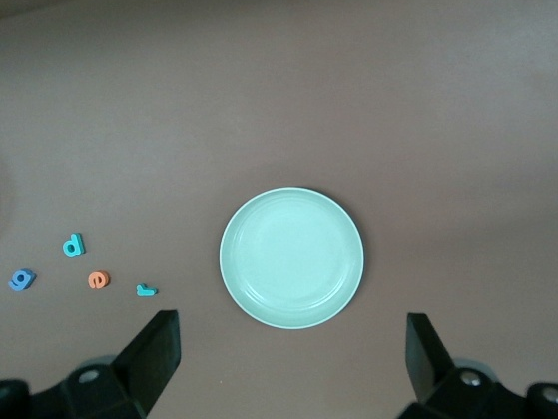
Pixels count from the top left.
jaw tips to the green plate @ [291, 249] forward along the approach axis = 0.379 m.
the green plate sideways distance from gripper = 0.028 m to the left.
